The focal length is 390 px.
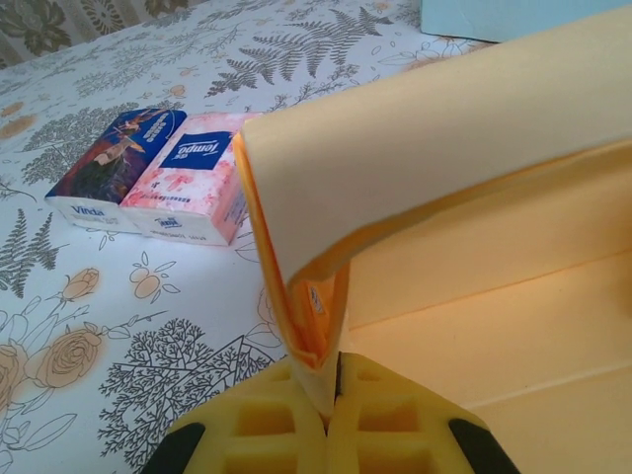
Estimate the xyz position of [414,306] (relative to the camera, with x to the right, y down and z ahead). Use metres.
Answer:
(0.035, 0.025, 0.141)

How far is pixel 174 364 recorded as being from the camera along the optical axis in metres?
0.15

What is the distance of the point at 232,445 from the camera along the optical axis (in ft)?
0.19

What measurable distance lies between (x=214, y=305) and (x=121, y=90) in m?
0.24

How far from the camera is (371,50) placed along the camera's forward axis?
279 mm

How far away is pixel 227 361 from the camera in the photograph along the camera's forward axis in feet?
0.50

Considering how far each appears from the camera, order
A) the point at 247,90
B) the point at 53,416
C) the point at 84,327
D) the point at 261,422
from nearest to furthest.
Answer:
the point at 261,422, the point at 53,416, the point at 84,327, the point at 247,90

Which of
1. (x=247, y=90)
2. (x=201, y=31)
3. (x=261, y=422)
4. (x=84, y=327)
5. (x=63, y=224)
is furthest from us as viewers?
(x=201, y=31)

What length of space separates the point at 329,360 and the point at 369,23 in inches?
12.28

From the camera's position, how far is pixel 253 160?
6.3cm

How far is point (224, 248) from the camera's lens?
18.9 cm

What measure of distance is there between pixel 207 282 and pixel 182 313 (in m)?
0.02

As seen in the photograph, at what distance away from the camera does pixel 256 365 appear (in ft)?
0.49

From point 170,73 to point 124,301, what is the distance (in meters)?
0.22

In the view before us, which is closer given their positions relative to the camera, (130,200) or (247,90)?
(130,200)

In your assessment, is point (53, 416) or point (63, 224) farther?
point (63, 224)

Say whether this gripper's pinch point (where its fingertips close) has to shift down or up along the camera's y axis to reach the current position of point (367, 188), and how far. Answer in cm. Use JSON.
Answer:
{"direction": "up", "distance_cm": 4.2}

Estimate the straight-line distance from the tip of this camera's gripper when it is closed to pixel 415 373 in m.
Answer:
0.05

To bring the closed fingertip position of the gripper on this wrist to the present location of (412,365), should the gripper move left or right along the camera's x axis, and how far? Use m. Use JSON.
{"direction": "right", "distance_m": 0.031}

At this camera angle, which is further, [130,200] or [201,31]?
[201,31]

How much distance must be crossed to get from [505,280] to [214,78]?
260mm

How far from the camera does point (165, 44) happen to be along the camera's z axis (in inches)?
14.17

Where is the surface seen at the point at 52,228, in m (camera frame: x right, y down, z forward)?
(-0.157, -0.005, 0.224)

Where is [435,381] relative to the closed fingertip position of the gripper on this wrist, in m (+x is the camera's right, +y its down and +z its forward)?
(0.038, 0.015, 0.036)

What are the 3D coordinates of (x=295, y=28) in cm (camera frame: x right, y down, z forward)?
(-2.0, -18.0, 32.9)

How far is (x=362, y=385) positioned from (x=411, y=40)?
271mm

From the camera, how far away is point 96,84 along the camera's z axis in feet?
1.10
